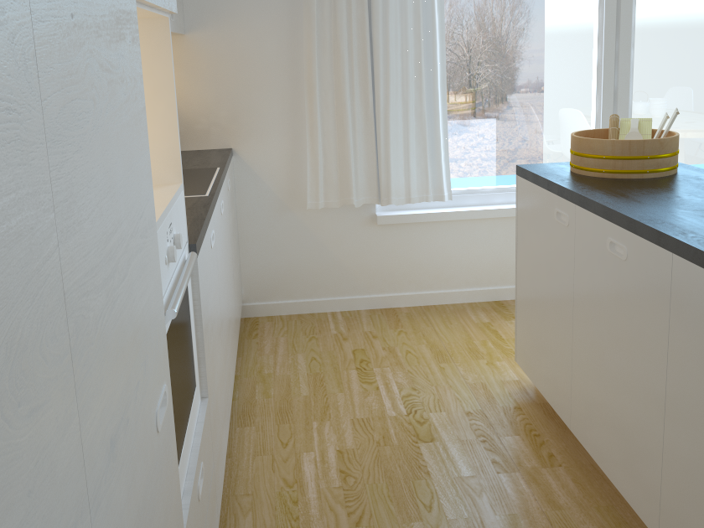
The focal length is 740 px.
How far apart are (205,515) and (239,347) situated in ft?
6.11

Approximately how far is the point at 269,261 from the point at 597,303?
211cm

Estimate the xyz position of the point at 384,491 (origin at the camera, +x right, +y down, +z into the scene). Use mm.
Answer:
(105, 750, 2542)

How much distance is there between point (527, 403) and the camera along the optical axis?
3103 mm

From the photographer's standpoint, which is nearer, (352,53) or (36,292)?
(36,292)

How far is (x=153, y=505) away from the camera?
121 centimetres

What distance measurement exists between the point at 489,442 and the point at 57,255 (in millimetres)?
2331

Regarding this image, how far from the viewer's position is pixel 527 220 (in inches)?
116

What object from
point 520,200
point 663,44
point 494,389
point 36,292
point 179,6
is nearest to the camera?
point 36,292

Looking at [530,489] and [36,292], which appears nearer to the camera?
[36,292]

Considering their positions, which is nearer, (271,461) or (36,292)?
(36,292)

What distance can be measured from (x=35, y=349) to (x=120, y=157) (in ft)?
1.50

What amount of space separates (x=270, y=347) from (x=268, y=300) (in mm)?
464

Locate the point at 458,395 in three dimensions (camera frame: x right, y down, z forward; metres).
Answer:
(0.44, 0.55, 3.19)

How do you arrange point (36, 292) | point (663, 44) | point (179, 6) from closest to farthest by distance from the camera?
1. point (36, 292)
2. point (179, 6)
3. point (663, 44)

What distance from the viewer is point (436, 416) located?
302cm

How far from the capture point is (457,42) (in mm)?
3951

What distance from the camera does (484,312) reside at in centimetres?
412

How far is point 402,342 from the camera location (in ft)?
12.3

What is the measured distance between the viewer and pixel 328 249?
4.10 metres

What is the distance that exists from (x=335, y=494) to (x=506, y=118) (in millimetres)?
2399

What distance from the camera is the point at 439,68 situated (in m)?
3.84

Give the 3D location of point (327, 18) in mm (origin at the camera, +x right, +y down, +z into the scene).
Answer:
(-125, -1250, 3694)
